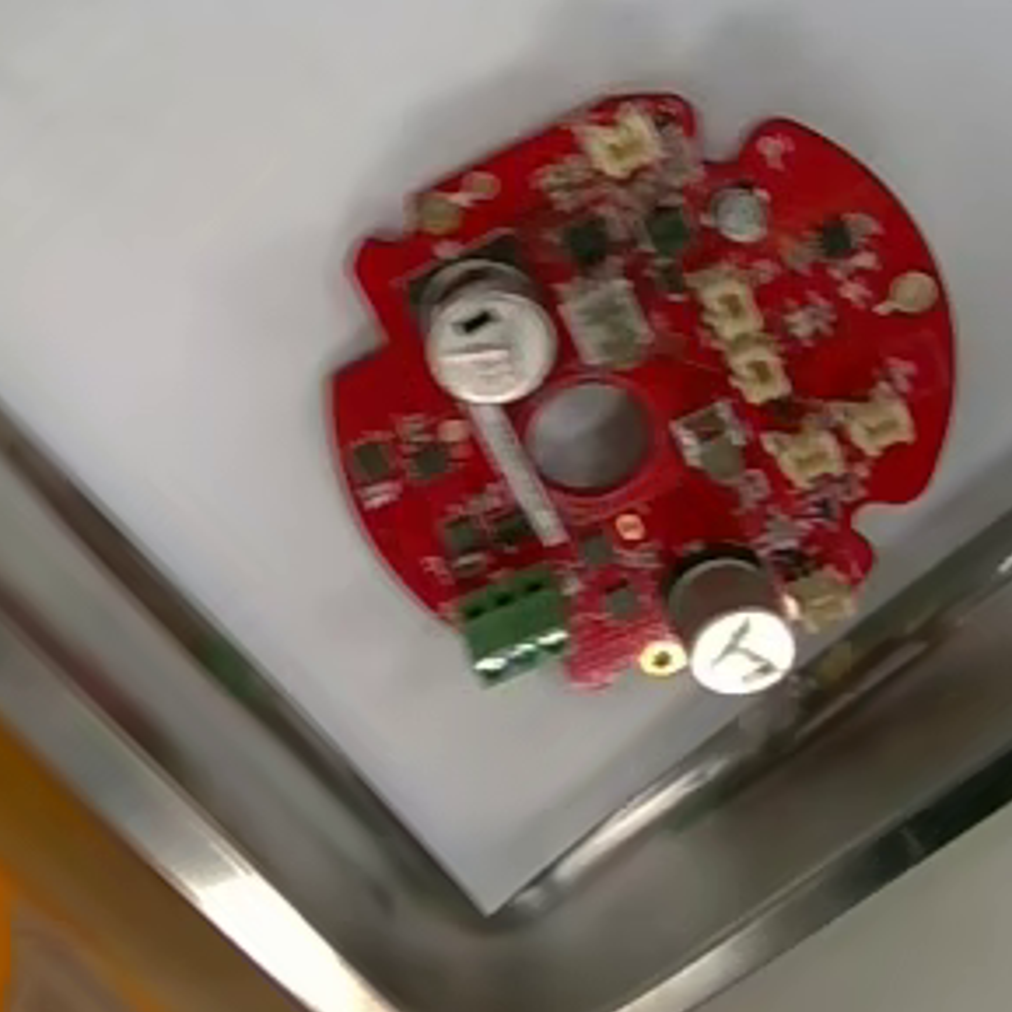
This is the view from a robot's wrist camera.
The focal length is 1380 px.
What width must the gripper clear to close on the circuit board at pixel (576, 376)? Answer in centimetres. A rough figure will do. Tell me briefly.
Around 9 cm, I'd say.
